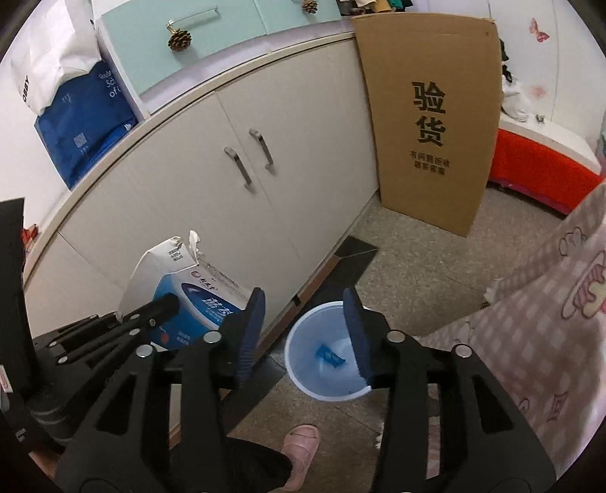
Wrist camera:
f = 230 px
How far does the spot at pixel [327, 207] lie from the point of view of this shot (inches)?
30.5
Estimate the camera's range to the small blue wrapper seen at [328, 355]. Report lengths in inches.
25.6
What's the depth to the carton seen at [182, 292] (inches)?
6.4
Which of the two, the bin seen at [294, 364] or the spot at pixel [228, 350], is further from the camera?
bin seen at [294, 364]
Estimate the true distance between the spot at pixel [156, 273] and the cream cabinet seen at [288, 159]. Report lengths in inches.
18.7
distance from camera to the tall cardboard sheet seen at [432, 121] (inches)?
23.6
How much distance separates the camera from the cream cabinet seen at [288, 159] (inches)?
22.3
